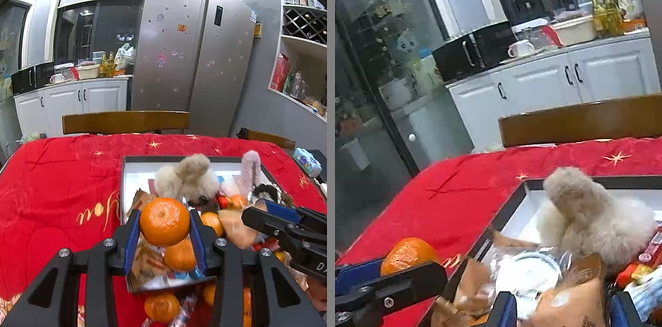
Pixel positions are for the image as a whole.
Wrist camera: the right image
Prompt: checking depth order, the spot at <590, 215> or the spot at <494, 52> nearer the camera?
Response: the spot at <590, 215>

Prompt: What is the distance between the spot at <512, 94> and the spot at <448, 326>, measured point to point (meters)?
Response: 1.71 meters

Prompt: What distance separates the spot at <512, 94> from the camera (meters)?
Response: 1.81 meters

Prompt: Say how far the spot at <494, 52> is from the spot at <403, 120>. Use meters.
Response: 0.70 meters

